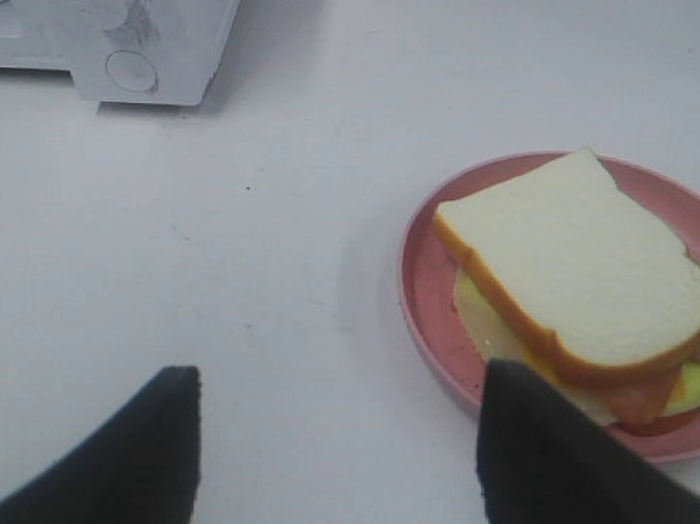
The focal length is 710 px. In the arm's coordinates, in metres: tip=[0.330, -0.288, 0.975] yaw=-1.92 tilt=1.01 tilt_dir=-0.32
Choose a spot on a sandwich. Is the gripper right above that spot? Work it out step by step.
Sandwich: at (579, 271)
Going straight down, the gripper lands: below the picture
Gap right in the picture: about 0.121 m
Gap up in the picture: about 0.155 m
Picture right, in the arm's axes = (cos(yaw), sin(yaw)) = (cos(-1.92), sin(-1.92)) = (-0.342, -0.940)
Picture up, in the arm's axes = (-sin(yaw), cos(yaw)) = (0.940, -0.342)
Move = gap right * picture right + gap up * picture up = 0.121 * (-0.342, -0.940) + 0.155 * (0.940, -0.342) = (0.104, -0.167) m
Goal = tip + move = (0.330, -0.288) + (0.104, -0.167) = (0.434, -0.455) m
Length of the move = sqrt(0.104^2 + (-0.167)^2) = 0.197 m
Lined up (within 0.02 m)? 0.197 >= 0.02, so no
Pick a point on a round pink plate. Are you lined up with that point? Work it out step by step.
Round pink plate: at (433, 287)
Going straight down, the gripper lands: below the picture
Gap right in the picture: about 0.054 m
Gap up in the picture: about 0.177 m
Picture right, in the arm's axes = (cos(yaw), sin(yaw)) = (cos(-1.92), sin(-1.92)) = (-0.342, -0.940)
Picture up, in the arm's axes = (-sin(yaw), cos(yaw)) = (0.940, -0.342)
Move = gap right * picture right + gap up * picture up = 0.054 * (-0.342, -0.940) + 0.177 * (0.940, -0.342) = (0.148, -0.111) m
Goal = tip + move = (0.330, -0.288) + (0.148, -0.111) = (0.478, -0.399) m
Length of the move = sqrt(0.148^2 + (-0.111)^2) = 0.185 m
Lined up (within 0.02 m)? 0.185 >= 0.02, so no
